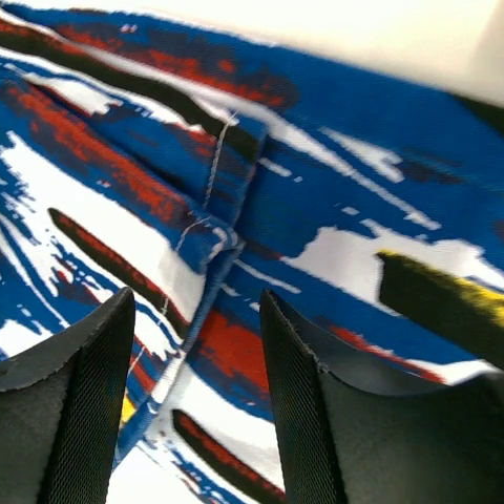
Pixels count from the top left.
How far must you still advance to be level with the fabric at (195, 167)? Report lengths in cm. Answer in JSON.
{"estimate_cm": 4.7}
